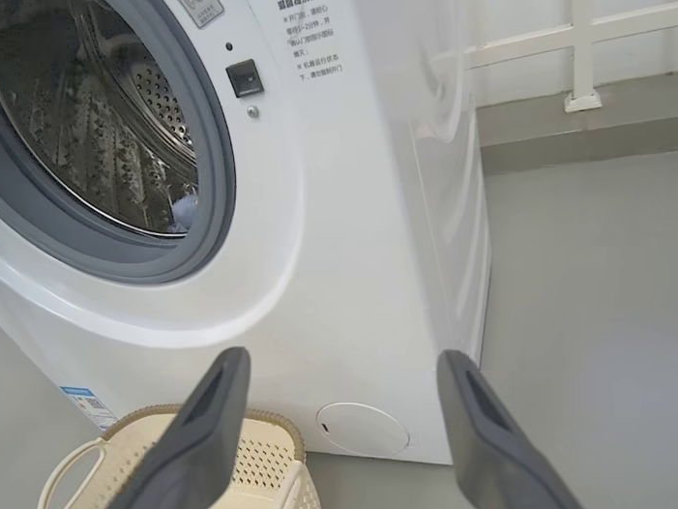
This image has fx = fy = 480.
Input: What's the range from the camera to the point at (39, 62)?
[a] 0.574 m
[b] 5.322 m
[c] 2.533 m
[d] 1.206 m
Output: [a]
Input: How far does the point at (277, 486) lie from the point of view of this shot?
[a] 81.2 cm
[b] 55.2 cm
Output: [b]
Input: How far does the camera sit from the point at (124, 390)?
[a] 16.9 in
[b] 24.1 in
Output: [b]
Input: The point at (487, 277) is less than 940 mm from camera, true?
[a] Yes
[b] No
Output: [a]
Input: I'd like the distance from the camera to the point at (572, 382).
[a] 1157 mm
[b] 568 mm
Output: [b]
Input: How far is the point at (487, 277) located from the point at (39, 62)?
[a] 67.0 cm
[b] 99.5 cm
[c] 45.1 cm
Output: [a]
